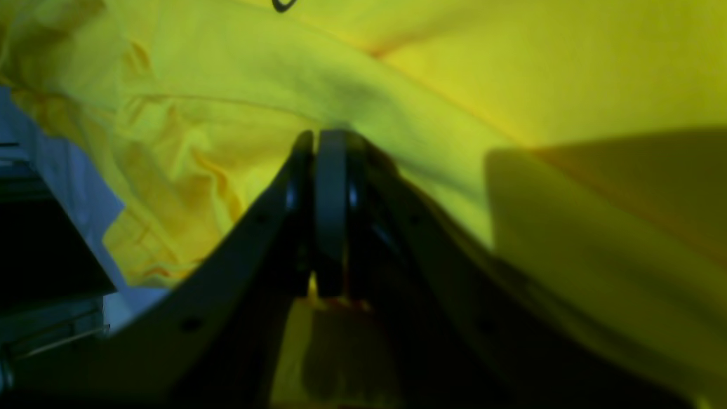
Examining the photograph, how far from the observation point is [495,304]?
0.065 meters

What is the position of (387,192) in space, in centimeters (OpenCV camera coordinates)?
(0.5, -0.3, 9.1)

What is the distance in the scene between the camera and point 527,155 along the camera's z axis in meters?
0.089

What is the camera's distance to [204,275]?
68 millimetres

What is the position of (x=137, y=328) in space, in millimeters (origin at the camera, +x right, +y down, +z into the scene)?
(-35, 19, 57)

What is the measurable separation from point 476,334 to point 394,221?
0.100 feet

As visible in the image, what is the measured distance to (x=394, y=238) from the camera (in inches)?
3.22

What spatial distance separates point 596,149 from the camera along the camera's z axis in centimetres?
8.1

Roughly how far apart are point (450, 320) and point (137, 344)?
1.84 inches

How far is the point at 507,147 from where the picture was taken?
91mm

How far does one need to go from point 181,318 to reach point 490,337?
1.85 inches

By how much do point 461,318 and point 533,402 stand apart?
1.5 cm

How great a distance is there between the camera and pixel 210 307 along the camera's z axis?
0.201ft

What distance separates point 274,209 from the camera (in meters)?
0.085

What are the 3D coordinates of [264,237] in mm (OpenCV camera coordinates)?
(-20, 7, 77)

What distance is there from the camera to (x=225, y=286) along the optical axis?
0.065 m
